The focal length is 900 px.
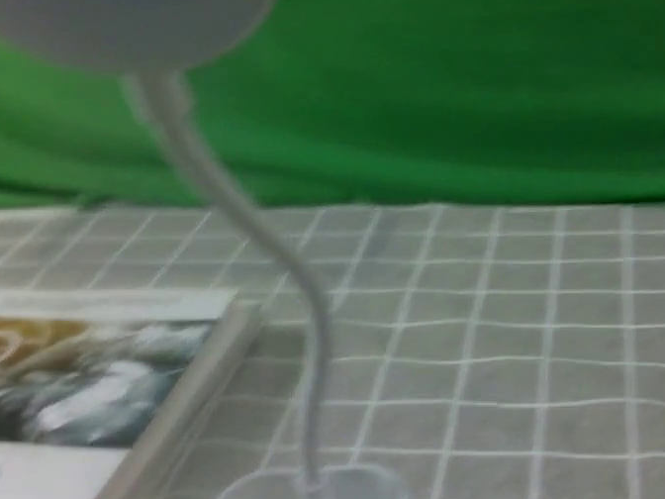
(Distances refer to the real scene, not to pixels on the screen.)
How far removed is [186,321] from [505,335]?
0.19 m

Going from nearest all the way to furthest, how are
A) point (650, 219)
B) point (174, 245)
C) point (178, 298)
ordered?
point (178, 298) < point (650, 219) < point (174, 245)

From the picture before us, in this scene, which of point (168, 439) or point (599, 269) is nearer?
point (168, 439)

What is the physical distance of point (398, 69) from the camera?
2.168ft

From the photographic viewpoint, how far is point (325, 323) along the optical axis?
0.27 meters

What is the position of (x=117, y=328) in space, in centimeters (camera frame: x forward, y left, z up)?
(54.0, 12.3, -4.6)

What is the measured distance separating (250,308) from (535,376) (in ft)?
0.58

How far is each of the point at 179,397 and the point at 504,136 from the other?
1.036ft

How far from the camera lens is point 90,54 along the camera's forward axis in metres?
0.19

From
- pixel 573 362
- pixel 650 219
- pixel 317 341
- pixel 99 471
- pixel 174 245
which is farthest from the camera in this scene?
pixel 174 245

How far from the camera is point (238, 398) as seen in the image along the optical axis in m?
0.52

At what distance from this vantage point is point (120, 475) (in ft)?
1.44

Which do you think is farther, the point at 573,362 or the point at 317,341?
the point at 573,362

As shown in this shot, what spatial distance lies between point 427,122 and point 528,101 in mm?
79

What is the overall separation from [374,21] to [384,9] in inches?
0.47

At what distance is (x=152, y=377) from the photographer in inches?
19.33

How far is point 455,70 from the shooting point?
2.121 ft

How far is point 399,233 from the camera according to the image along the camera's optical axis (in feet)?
2.15

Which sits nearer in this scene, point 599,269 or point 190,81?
point 599,269

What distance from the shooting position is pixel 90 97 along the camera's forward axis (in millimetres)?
740

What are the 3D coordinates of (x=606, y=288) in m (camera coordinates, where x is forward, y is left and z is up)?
(0.551, -0.172, -0.024)

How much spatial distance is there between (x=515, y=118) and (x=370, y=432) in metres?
0.28

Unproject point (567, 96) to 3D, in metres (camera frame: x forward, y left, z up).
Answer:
(0.627, -0.166, 0.109)
